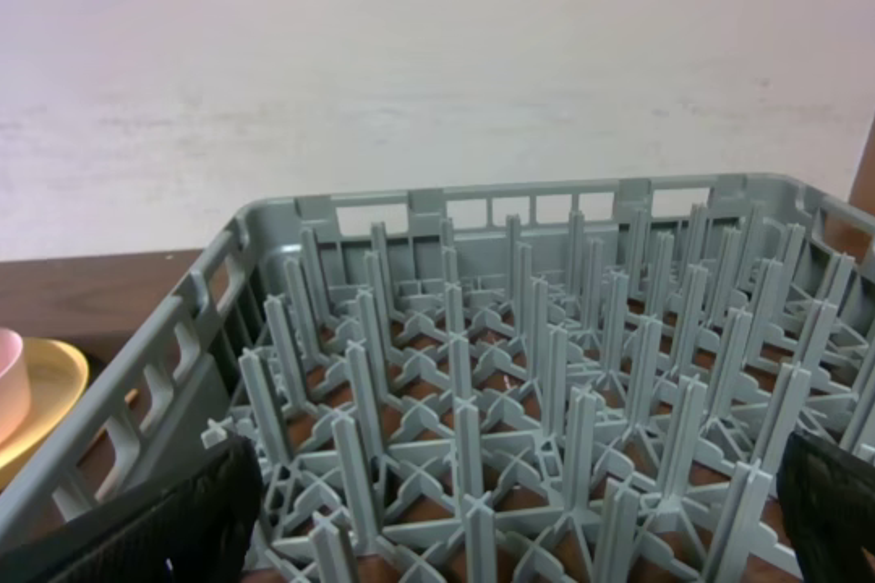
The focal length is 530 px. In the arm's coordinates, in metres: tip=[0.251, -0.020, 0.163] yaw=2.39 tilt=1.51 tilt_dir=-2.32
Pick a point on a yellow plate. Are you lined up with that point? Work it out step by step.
Yellow plate: at (57, 366)
Where the gripper would land, going straight down: below the image
Gap right in the image ≈ -0.338 m
Gap up in the image ≈ 0.239 m
Image right, in the arm's axes = (cos(yaw), sin(yaw)) = (cos(2.39), sin(2.39)) = (-0.731, 0.683)
Image up, in the arm's axes = (-sin(yaw), cos(yaw)) = (-0.683, -0.731)
Move = gap right × image right + gap up × image up = -0.338 × (-0.731, 0.683) + 0.239 × (-0.683, -0.731) = (0.084, -0.406) m
Target = tip + move = (0.251, -0.020) + (0.084, -0.406) = (0.335, -0.426) m
Length of the move = √(0.084² + (-0.406)²) = 0.415 m
Lined up (within 0.02 m)? 0.415 ≥ 0.02, so no
